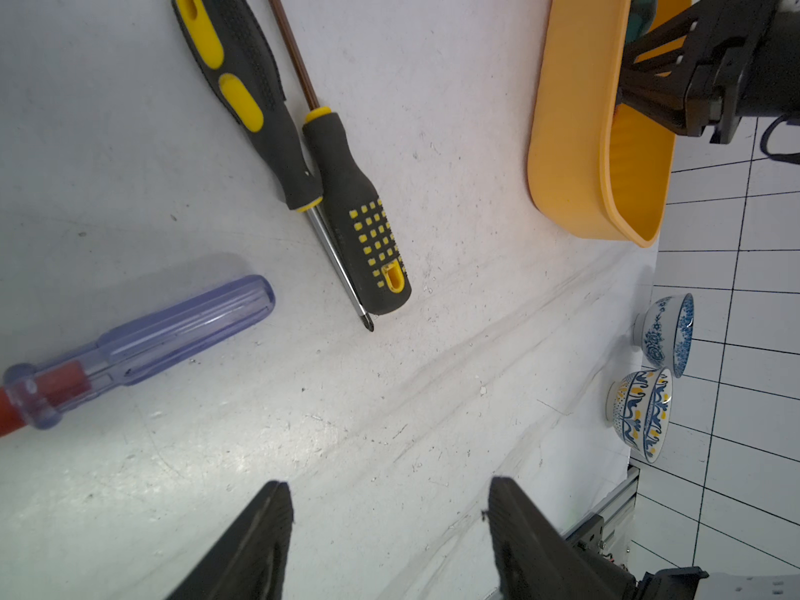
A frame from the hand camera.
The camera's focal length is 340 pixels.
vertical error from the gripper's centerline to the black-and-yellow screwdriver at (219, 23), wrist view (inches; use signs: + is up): +4.5
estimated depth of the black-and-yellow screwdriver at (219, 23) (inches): 4.4
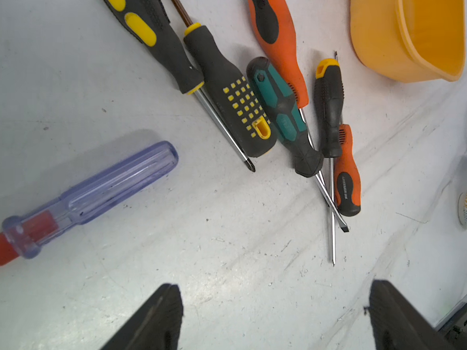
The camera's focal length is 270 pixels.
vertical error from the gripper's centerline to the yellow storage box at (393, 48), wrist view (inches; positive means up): +1.7
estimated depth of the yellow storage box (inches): 10.5
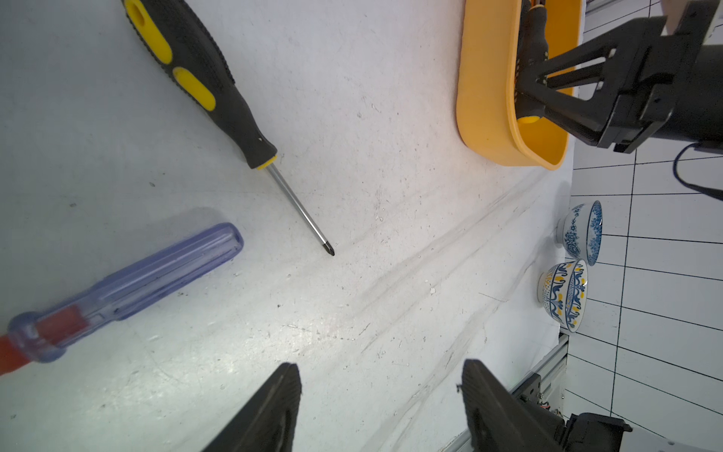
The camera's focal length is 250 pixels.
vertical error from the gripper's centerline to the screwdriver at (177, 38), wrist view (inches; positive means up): +4.2
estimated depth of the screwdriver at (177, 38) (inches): 4.2
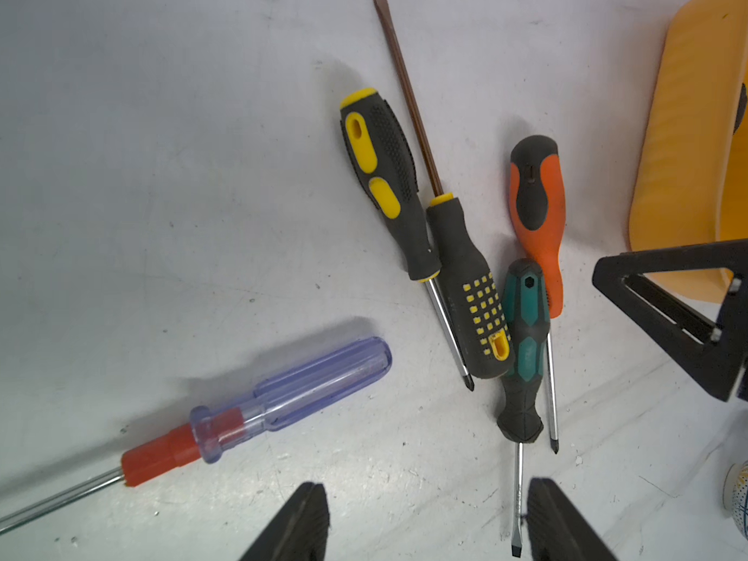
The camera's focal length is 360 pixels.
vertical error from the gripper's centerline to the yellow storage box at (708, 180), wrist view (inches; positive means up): +1.5
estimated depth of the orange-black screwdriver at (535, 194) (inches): 8.0
